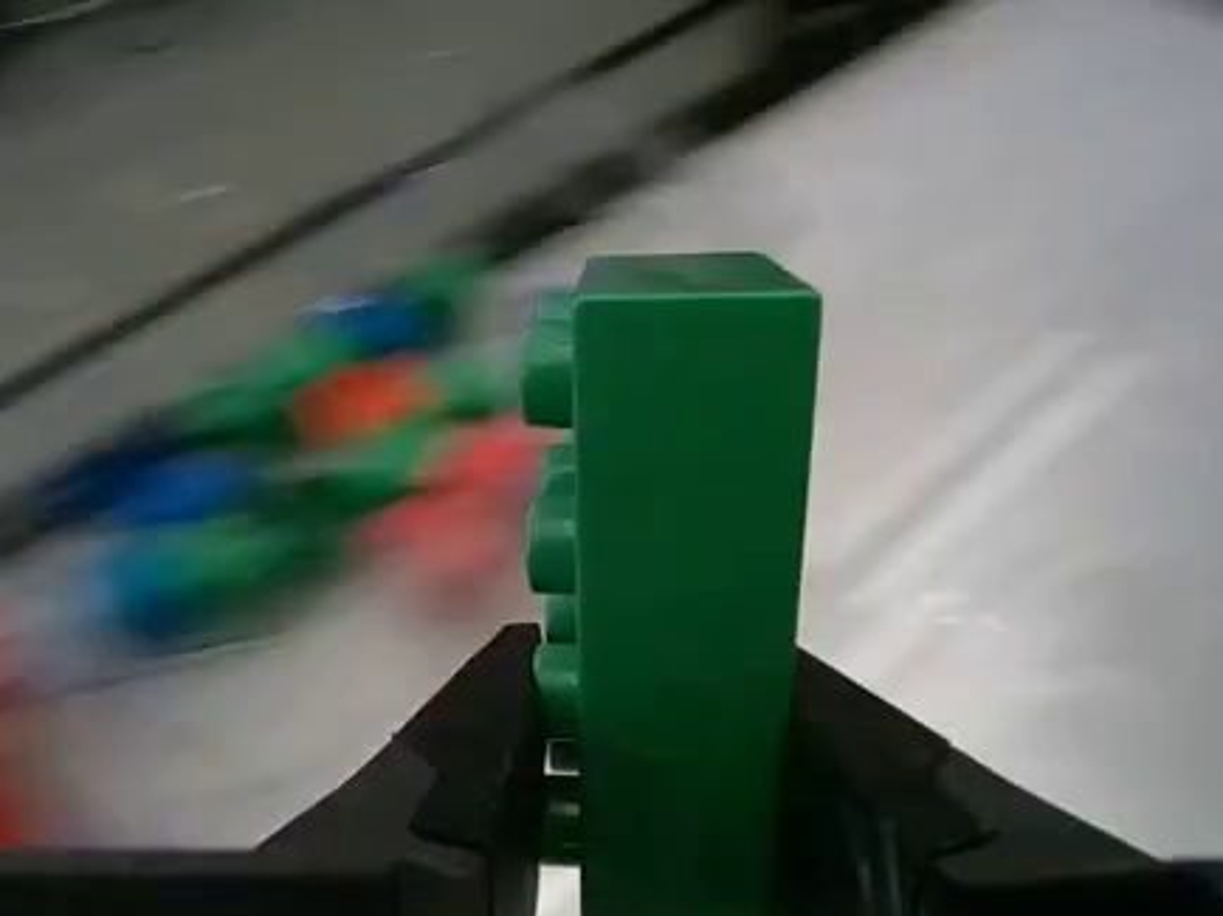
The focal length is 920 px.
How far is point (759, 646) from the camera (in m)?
0.078
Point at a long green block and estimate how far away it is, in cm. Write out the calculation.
Pixel: (677, 522)
Endpoints: (538, 581), (796, 601)
Size in pixels = sqrt((796 - 538)^2 + (601 - 581)^2) = 259 px
Actual size: about 2.3 cm
Distance = focal length * actual size / size in pixels = 920 * 2.3 / 259 = 8.2 cm
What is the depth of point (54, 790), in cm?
30.5
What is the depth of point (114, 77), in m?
2.187
